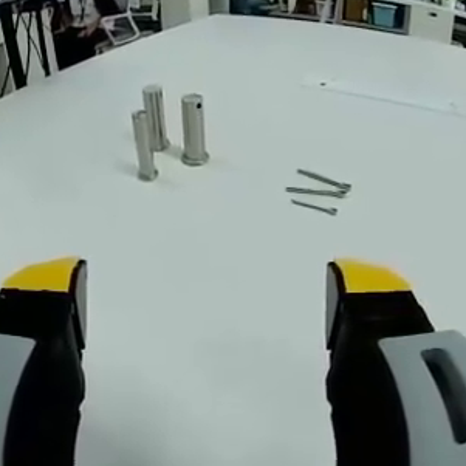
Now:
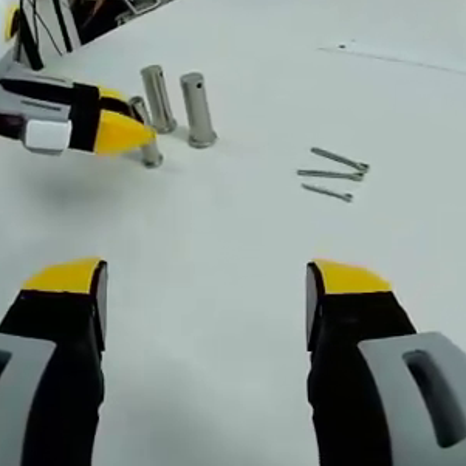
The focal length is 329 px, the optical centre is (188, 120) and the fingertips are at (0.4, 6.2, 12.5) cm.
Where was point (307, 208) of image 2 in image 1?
[296, 221]
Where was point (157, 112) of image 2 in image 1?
[153, 130]
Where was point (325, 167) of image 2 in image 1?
[311, 186]
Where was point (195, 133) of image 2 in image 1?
[189, 152]
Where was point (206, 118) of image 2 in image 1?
[201, 138]
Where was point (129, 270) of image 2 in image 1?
[120, 274]
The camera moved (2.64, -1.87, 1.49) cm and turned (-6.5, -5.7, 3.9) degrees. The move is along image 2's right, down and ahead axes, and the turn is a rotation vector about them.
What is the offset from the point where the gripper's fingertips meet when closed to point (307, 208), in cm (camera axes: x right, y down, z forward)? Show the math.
Match in image 1: (296, 221)
Lens distortion: large, but it mostly cancels out here
Corrected for the turn = (296, 221) rotated by (6.5, 5.7, -3.9) degrees = (336, 176)
Shift in y = 176 − 208 = -32 px
Pixels from centre = 176 − 120 = 56 px
Depth = (focal length × move down − pixels from centre × move ahead) ÷ shift = (329 × (-1.87) − 56 × 1.49) ÷ (-32) = (-615.23 − 83.44) ÷ (-32) = -698.67 ÷ (-32) = 21.8 cm
Right of the camera ≈ 8.5 cm
Down from the camera ≈ 6.3 cm
Offset = (right, down, depth) − fingertips = (8.5, 6.3, 21.8) − (0.4, 6.2, 12.5) = (8.1, 0.1, 9.3) cm
Between the fingers? no
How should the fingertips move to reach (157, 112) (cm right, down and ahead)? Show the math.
Match in image 1: (153, 130)
Lens distortion: small
Corrected for the turn = (153, 130) rotated by (6.5, 5.7, -3.9) degrees = (185, 94)
Shift in x = 185 − 157 = 28 px
Pixels from centre = 185 − 188 = -3 px
Depth = (focal length × move right − pixels from centre × move ahead) ÷ shift = (329 × 2.64 − (-3) × 1.49) ÷ 28 = (868.56 − (-4.47)) ÷ 28 = 873.03 ÷ 28 = 31.2 cm
Right of the camera = (x − centre x) × depth ÷ focal length = (157 − 188) × 31.2 ÷ 329 = -2.9 cm
Down from the camera = (y − centre y) × depth ÷ focal length = (112 − 120) × 31.2 ÷ 329 = -0.8 cm
Offset = (right, down, depth) − fingertips = (-2.9, -0.8, 31.2) − (0.4, 6.2, 12.5) = (-3.3, -7.0, 18.7) cm
Between the fingers? no
